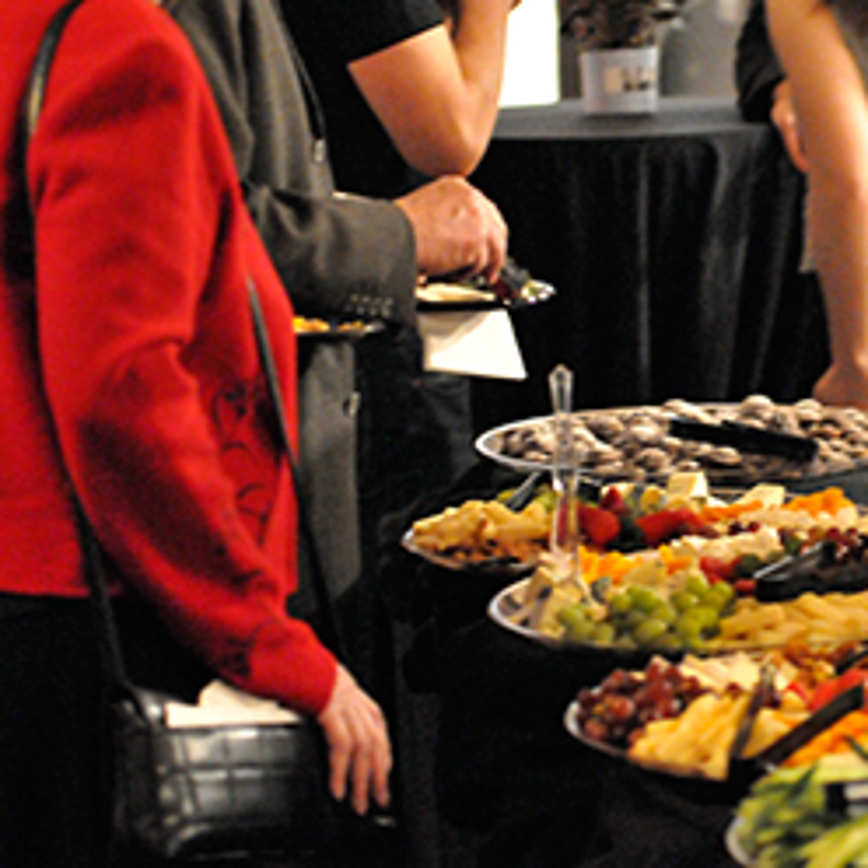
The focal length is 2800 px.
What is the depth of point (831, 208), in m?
3.549
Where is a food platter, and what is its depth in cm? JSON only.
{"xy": [537, 631], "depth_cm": 236.0}
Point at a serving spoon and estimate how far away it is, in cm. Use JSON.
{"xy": [565, 481], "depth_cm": 241.8}
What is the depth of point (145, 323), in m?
1.969
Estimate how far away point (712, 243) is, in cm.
444.9
